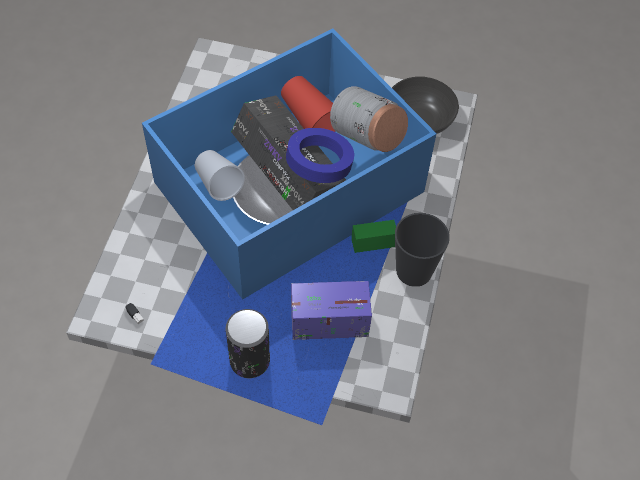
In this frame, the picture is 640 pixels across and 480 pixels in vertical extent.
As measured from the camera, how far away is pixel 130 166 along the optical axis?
2712mm

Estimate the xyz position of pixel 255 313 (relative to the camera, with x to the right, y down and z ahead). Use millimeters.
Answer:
(-100, 114, 1424)

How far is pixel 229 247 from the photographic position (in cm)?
147.7

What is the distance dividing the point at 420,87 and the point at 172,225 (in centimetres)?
55.9

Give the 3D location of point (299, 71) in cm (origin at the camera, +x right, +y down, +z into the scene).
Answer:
(-3.8, -31.3, 171.3)

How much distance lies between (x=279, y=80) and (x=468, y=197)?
44.29 inches

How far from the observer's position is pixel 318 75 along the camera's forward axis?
5.773 ft

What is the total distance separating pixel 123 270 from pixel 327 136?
1.388 feet

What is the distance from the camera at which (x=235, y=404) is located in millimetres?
2320

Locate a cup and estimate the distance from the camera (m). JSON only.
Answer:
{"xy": [223, 180], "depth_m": 1.669}

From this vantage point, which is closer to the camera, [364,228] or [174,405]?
[364,228]

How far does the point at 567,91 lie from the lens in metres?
2.918

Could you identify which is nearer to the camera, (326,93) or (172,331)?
(172,331)

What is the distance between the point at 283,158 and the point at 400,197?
23.1 cm

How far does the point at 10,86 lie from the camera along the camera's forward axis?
9.402ft

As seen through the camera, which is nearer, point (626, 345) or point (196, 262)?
point (196, 262)

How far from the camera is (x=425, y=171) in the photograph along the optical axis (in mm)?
1646

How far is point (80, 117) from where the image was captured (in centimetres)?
280.7

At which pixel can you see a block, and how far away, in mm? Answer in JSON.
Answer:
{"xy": [373, 236], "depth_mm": 1599}
